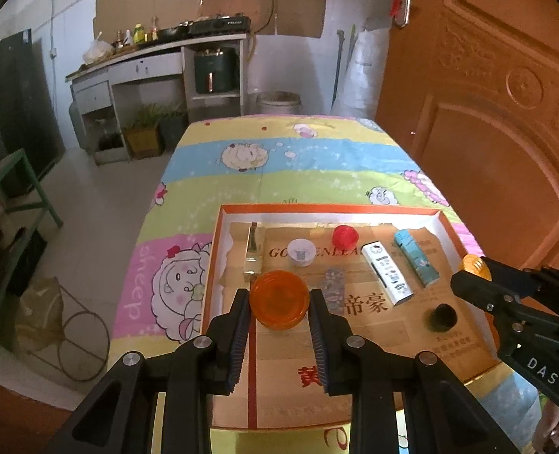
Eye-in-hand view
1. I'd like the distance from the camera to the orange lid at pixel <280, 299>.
The scene depth at the orange lid at pixel <280, 299> is 11.6 centimeters.
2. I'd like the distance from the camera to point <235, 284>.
The scene depth at point <235, 284> is 23.6 centimeters.
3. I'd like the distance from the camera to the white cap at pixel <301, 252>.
The scene depth at the white cap at pixel <301, 252> is 25.3 centimeters.
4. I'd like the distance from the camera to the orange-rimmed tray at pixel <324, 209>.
The scene depth at the orange-rimmed tray at pixel <324, 209> is 28.3 centimeters.
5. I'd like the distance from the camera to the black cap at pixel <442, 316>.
The scene depth at the black cap at pixel <442, 316> is 19.6 centimeters.
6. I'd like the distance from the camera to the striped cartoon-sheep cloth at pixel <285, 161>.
The scene depth at the striped cartoon-sheep cloth at pixel <285, 161> is 40.7 centimeters.
